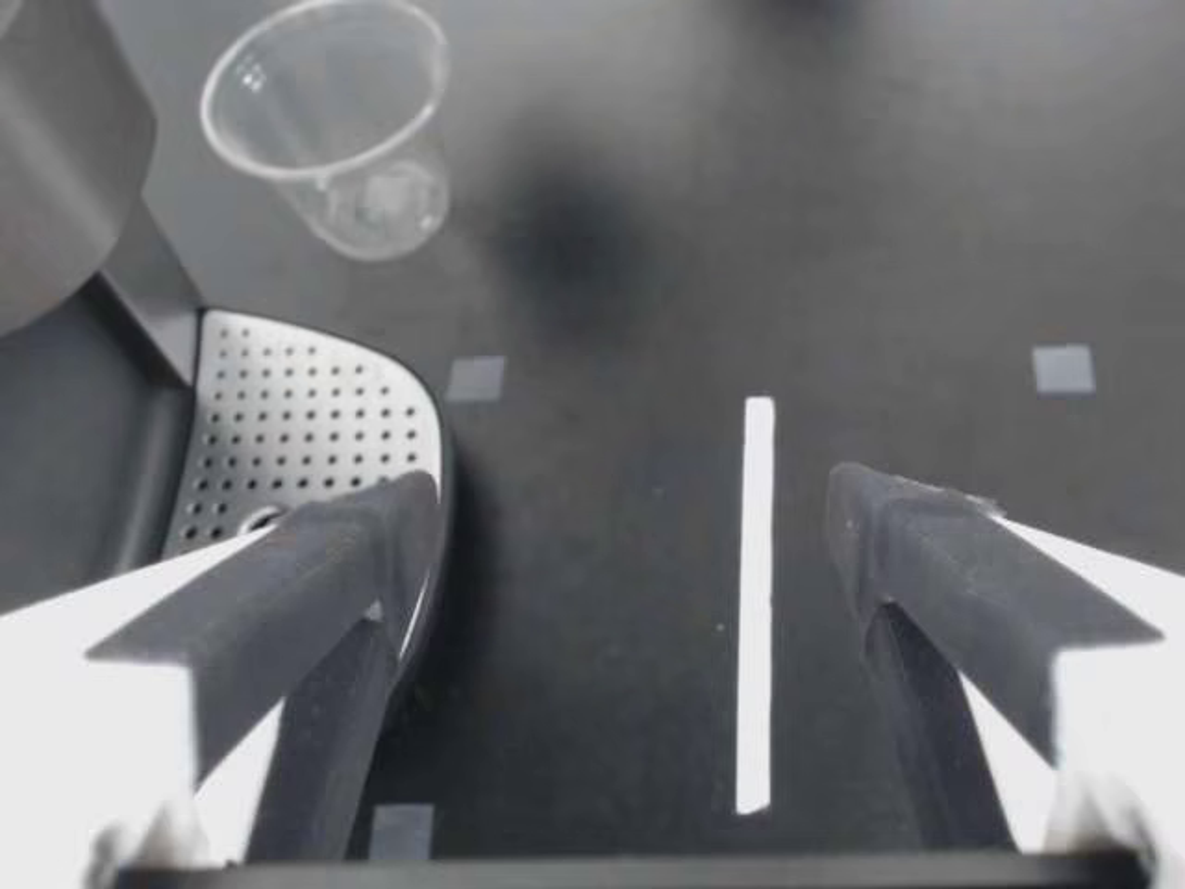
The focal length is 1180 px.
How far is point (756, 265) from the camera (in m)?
0.460
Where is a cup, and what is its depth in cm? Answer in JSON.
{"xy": [323, 100], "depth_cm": 48.4}
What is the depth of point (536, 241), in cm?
48.1
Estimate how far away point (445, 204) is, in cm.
48.7
